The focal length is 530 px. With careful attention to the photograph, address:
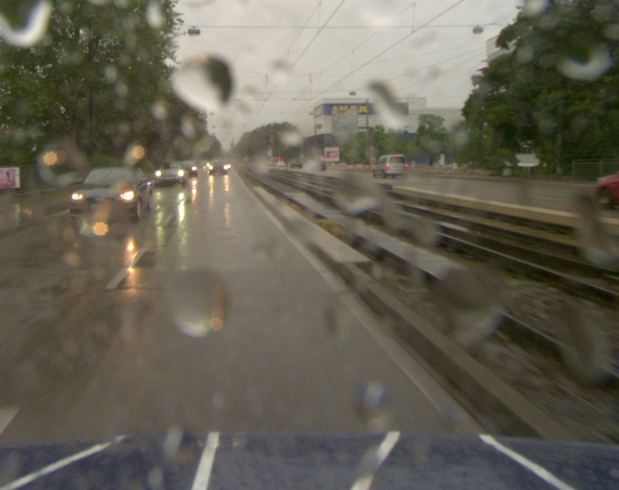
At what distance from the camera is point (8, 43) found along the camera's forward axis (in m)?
24.2

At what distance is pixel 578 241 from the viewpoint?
11578 mm

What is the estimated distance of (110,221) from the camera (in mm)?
12186

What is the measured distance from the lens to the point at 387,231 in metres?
12.8

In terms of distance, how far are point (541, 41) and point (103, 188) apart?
3267 centimetres

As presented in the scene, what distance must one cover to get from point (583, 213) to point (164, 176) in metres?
20.2

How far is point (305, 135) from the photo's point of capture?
2827 inches

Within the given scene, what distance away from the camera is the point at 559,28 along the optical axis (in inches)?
1396

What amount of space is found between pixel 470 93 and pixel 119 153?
3067cm

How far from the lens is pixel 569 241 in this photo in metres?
11.8

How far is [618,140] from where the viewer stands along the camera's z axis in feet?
108

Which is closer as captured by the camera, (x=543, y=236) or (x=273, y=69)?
(x=543, y=236)

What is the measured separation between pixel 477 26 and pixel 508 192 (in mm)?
10657

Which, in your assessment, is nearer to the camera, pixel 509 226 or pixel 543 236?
pixel 543 236

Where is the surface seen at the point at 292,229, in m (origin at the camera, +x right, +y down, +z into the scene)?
(-0.46, -0.34, 10.70)

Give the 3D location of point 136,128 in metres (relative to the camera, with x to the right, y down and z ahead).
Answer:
(-19.31, -12.64, 54.68)

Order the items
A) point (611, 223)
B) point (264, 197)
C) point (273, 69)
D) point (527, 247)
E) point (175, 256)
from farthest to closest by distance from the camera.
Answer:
point (273, 69), point (264, 197), point (611, 223), point (527, 247), point (175, 256)

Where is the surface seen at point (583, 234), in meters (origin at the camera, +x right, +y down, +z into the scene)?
(5.13, -0.31, 11.63)

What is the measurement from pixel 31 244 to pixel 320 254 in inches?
231

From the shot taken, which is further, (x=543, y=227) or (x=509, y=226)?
(x=509, y=226)

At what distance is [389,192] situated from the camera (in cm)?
2315

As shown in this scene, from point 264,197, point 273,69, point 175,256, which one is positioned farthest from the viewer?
point 273,69

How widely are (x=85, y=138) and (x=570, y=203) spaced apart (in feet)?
94.3
